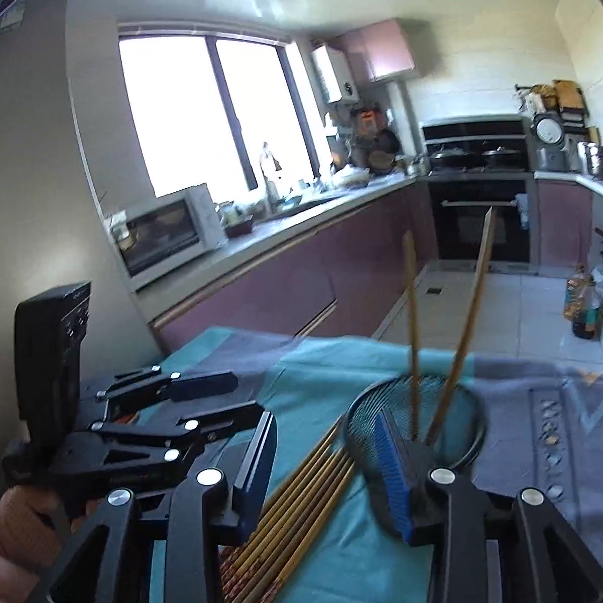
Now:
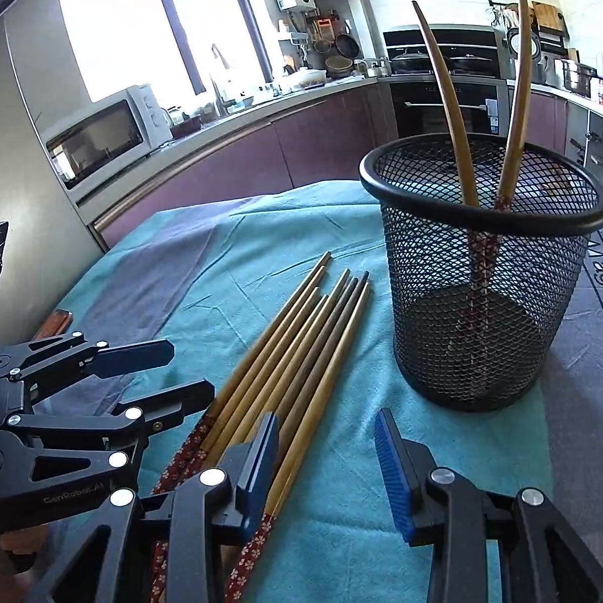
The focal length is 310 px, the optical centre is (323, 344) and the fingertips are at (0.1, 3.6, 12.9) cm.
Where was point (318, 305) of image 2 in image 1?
[328, 460]
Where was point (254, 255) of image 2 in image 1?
[289, 407]
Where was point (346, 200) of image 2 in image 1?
[363, 364]
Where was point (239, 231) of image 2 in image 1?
[280, 382]
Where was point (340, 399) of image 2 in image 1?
[332, 523]
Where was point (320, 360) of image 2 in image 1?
[324, 497]
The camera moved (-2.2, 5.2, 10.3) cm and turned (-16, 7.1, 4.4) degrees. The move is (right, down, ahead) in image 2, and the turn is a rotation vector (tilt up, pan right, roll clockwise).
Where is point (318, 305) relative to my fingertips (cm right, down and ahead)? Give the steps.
Match in image 1: (328, 460)
Lens distortion: too large to triangulate
Estimated depth ≈ 18.7 cm
Right of the camera = (x − centre x) × depth / focal length = (318 − 323) × 18.7 / 310 = -0.3 cm
Down from the camera = (y − centre y) × depth / focal length = (305 − 344) × 18.7 / 310 = -2.4 cm
Offset = (right, down, depth) − fingertips = (-0.3, -2.4, 18.7) − (0.1, 3.6, 12.9) = (-0.4, -6.0, 5.8) cm
Between the fingers? no
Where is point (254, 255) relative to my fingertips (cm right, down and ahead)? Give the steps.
Match in image 1: (289, 407)
Lens distortion: too large to triangulate
Estimated depth ≈ 24.6 cm
Right of the camera ≈ -5.8 cm
Down from the camera ≈ -7.4 cm
Offset = (right, down, depth) − fingertips = (-5.8, -7.4, 24.6) − (0.1, 3.6, 12.9) = (-5.9, -11.0, 11.7) cm
Between the fingers? no
